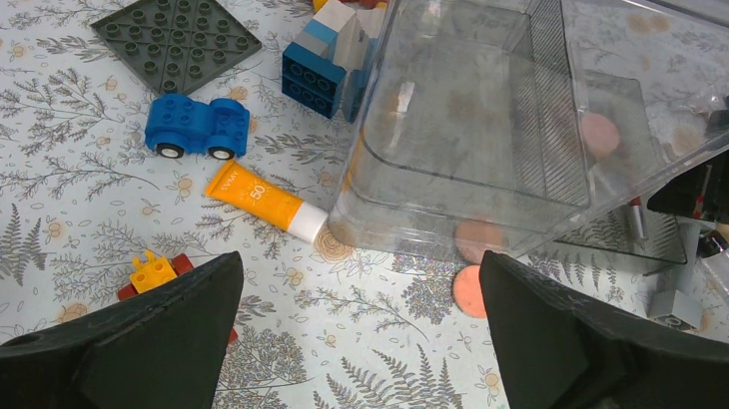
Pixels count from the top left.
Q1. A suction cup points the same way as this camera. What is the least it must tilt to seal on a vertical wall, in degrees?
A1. 65 degrees.

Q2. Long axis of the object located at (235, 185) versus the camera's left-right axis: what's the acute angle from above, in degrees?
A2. 27 degrees.

